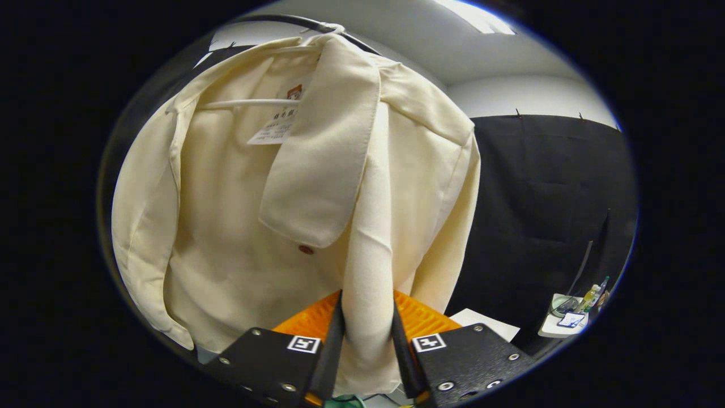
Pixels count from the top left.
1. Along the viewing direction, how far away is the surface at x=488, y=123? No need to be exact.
115 cm.
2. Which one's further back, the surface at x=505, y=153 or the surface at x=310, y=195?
The surface at x=505, y=153.
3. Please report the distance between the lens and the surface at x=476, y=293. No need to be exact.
99 cm.
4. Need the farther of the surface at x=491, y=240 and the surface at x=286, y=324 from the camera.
The surface at x=491, y=240.
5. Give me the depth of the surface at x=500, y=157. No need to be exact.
106 cm.
